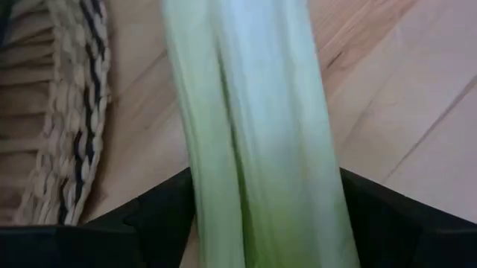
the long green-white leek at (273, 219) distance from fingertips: 3.0 cm.
